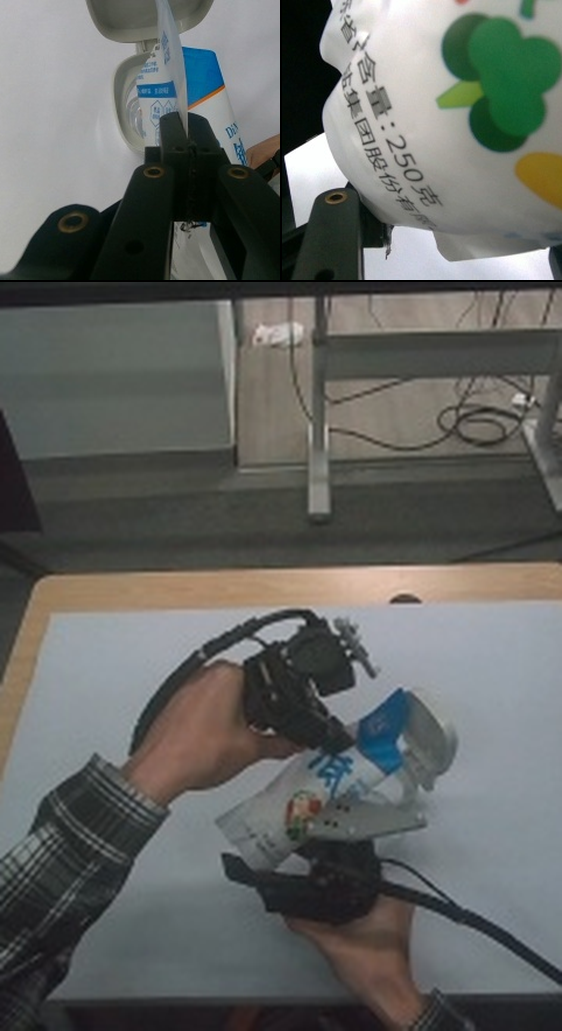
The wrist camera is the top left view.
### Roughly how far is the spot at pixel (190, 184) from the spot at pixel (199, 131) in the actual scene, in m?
0.026m

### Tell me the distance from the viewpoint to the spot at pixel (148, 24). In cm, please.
17.4cm

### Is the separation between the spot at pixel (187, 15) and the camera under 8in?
yes

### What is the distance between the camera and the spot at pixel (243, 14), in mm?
296mm

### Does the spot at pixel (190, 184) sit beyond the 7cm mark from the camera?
yes

